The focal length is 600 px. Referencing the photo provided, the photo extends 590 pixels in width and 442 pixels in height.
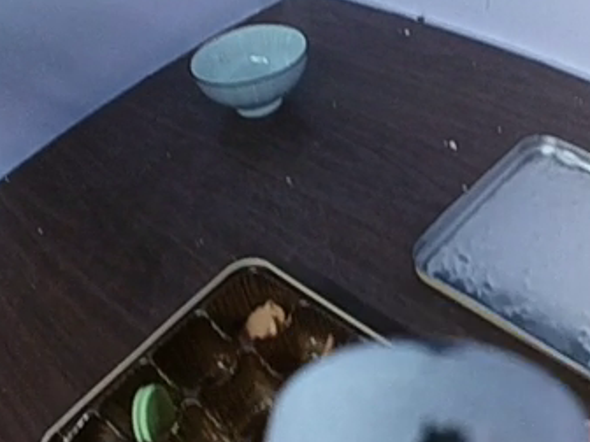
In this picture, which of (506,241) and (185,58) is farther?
(185,58)

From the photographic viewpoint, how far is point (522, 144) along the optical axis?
0.467 m

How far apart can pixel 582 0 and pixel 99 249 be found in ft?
1.666

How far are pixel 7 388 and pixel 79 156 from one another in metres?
0.262

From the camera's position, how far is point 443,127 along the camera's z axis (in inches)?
20.28

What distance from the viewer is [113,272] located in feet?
1.503

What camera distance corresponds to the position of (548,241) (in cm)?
39.9

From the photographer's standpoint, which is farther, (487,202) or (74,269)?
(74,269)

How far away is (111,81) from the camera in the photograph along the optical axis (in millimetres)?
689

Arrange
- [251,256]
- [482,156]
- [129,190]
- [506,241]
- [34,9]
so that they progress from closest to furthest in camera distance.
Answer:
[506,241]
[251,256]
[482,156]
[129,190]
[34,9]

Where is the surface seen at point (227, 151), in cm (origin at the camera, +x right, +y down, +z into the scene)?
(-6.2, -6.3, 54.0)

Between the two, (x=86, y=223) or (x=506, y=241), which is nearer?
(x=506, y=241)

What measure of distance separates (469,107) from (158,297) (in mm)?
321

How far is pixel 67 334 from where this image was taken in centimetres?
42.3

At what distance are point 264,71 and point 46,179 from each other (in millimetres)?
243

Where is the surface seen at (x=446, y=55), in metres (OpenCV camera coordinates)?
(0.156, -0.178, 0.603)

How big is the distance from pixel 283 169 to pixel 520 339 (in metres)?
0.249

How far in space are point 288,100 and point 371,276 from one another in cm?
24.1

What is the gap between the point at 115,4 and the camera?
651 millimetres

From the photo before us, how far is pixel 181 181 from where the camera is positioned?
52.1cm

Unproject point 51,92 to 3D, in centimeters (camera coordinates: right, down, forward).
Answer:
(-28.0, -14.9, 63.8)

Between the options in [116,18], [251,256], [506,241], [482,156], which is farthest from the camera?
[116,18]

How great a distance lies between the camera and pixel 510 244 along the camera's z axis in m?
0.404
